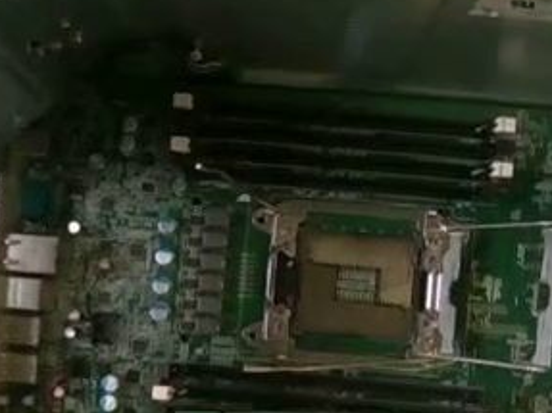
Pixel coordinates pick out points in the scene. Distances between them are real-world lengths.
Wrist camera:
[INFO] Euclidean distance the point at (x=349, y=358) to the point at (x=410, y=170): 9.5 cm
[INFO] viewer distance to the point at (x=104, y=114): 37.6 cm
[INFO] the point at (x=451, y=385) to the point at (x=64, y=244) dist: 19.8 cm
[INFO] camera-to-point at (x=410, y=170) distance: 37.2 cm
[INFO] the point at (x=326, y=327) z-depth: 36.1 cm
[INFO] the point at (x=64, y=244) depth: 36.5 cm
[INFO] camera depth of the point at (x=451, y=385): 36.0 cm
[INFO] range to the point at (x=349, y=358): 36.0 cm
